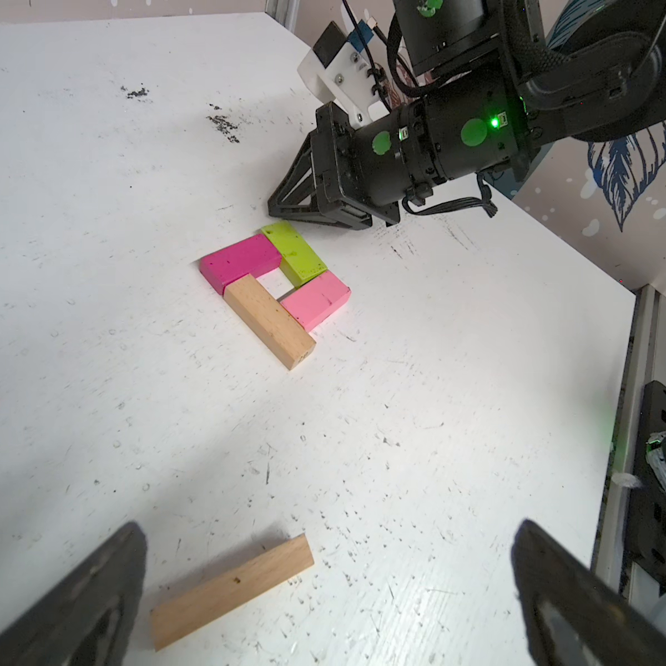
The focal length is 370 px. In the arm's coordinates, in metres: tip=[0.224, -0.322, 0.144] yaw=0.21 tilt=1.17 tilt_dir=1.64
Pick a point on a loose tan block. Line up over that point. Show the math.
Loose tan block: pixel (231, 589)
Where the gripper would land: (255, 587)
Gap right in the image: about -0.011 m
Gap up in the image: about -0.001 m
Image right, in the arm's axes = (cos(yaw), sin(yaw)) = (cos(0.21), sin(0.21)) = (0.978, 0.208)
Image up, in the arm's axes = (-sin(yaw), cos(yaw)) = (-0.208, 0.978)
Move = gap right * image right + gap up * image up = -0.011 * (0.978, 0.208) + (-0.001) * (-0.208, 0.978) = (-0.011, -0.003) m
Goal = tip + move = (0.224, -0.322) + (-0.011, -0.003) = (0.213, -0.325) m
Length of the move = sqrt((-0.011)^2 + (-0.003)^2) = 0.011 m
Lined up to begin with (within 0.02 m)? 0.011 < 0.02, so yes
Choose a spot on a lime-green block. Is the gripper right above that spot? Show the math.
Lime-green block: pixel (294, 254)
Where the gripper would land: (255, 587)
Gap right in the image: about 0.007 m
Gap up in the image: about 0.224 m
Image right, in the arm's axes = (cos(yaw), sin(yaw)) = (cos(0.21), sin(0.21)) = (0.978, 0.208)
Image up, in the arm's axes = (-sin(yaw), cos(yaw)) = (-0.208, 0.978)
Move = gap right * image right + gap up * image up = 0.007 * (0.978, 0.208) + 0.224 * (-0.208, 0.978) = (-0.040, 0.221) m
Goal = tip + move = (0.224, -0.322) + (-0.040, 0.221) = (0.184, -0.101) m
Length of the move = sqrt((-0.040)^2 + 0.221^2) = 0.225 m
Lined up (within 0.02 m)? 0.225 >= 0.02, so no
